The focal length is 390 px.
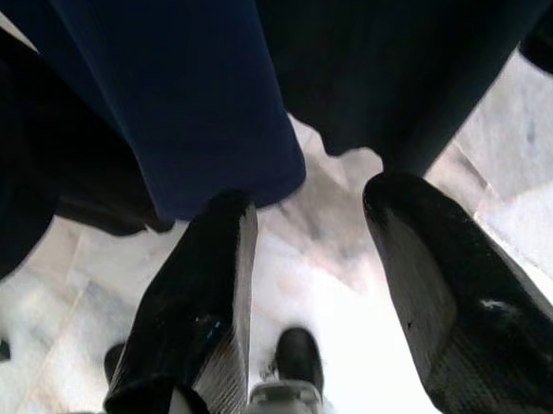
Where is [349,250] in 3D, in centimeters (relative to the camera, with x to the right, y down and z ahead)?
(12.6, 7.6, 67.0)

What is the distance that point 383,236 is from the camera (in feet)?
0.300

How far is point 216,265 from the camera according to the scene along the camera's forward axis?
0.209ft

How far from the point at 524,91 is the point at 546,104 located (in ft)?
0.153

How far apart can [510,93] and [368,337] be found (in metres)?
0.523

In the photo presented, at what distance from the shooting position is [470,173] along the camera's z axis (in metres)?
0.692

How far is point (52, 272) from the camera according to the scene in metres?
0.699

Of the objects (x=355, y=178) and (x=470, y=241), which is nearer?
(x=470, y=241)

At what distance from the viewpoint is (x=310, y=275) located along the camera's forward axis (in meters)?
0.665

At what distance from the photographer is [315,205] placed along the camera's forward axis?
691 mm

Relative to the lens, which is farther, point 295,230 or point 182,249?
point 295,230

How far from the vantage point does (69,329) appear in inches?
26.58

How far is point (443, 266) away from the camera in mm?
63

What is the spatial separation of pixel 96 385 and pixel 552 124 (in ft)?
3.079

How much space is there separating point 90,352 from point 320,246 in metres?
0.445

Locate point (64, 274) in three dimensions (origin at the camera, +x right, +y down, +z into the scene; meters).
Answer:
(-0.391, 0.125, 0.697)
